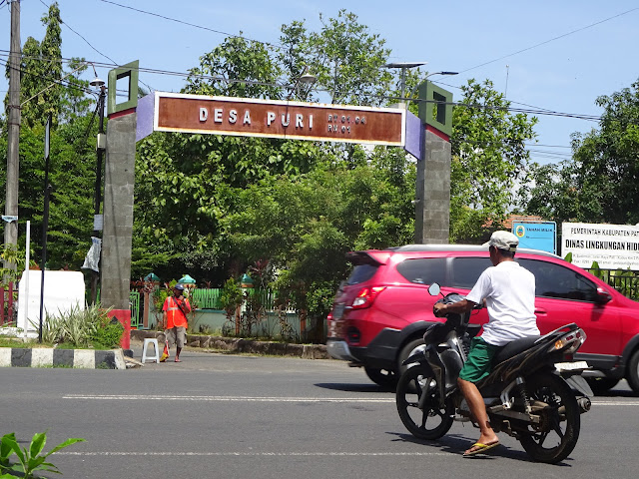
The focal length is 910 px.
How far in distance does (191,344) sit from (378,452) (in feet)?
64.1

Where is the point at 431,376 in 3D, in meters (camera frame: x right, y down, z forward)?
(0.90, 1.10, 7.29)

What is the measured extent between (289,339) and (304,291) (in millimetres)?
1578

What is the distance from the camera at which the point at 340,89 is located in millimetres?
44719

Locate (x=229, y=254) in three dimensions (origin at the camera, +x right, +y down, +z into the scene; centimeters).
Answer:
(-363, 62, 3650)

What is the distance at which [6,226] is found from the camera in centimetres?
2394

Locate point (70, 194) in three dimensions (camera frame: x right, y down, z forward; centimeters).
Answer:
(-976, -178, 3556)

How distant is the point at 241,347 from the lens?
23.2 m

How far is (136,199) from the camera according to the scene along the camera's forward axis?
35.6 metres

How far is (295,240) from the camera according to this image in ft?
75.8

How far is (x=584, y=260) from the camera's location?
23703 millimetres

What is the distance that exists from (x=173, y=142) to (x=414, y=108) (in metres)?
9.67

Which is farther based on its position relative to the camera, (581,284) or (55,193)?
(55,193)

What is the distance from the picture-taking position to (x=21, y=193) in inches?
1494

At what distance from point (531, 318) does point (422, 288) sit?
189 inches

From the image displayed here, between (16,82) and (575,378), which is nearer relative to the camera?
(575,378)

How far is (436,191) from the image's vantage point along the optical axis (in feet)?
67.6

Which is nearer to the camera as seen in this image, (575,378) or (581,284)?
(575,378)

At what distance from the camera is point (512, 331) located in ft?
21.9

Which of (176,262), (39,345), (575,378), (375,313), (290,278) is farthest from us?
(176,262)

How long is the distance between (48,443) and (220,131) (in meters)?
13.4

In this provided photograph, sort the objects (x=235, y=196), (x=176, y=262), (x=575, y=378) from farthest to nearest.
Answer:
1. (x=176, y=262)
2. (x=235, y=196)
3. (x=575, y=378)

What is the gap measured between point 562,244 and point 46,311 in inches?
530
